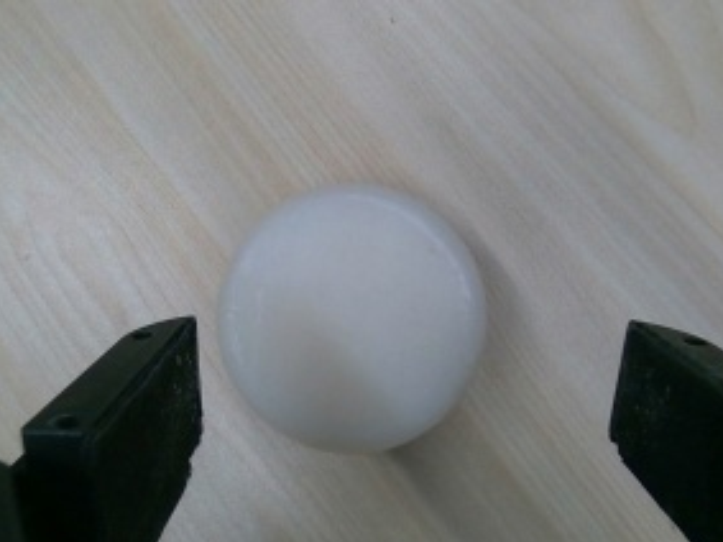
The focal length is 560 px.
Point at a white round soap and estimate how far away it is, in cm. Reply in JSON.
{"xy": [351, 323], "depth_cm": 12.8}
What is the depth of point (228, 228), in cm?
16.5
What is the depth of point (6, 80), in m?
0.169
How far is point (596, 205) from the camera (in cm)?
16.2
